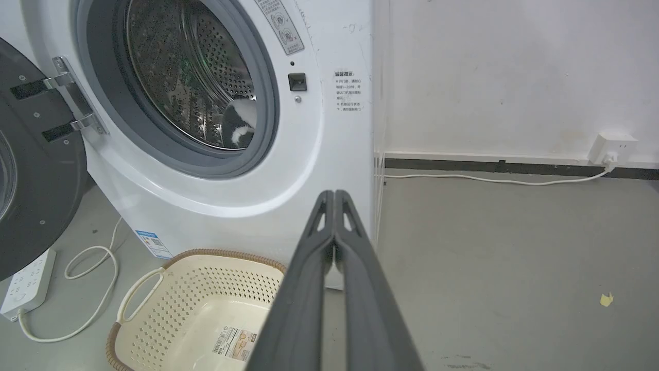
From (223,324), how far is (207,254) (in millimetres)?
166

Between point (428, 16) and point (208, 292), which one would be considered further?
point (428, 16)

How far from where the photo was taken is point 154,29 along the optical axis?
17.98 inches

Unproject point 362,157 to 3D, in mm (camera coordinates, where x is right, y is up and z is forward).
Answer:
(48, 34, 341)

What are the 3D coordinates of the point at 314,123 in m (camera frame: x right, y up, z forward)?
(-0.017, 0.081, 0.348)

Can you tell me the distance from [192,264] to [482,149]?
0.913m

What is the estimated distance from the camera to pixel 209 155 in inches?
20.36

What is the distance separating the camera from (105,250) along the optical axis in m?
0.792

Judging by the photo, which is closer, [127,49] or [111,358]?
[111,358]

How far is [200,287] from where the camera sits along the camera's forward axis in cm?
58.8

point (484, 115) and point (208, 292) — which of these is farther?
point (484, 115)

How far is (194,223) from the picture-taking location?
545mm

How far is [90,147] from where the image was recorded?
0.478m

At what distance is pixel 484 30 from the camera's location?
645 millimetres

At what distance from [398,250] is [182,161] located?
55.3cm

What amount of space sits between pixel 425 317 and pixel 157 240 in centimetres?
66.8

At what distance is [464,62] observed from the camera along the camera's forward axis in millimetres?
703
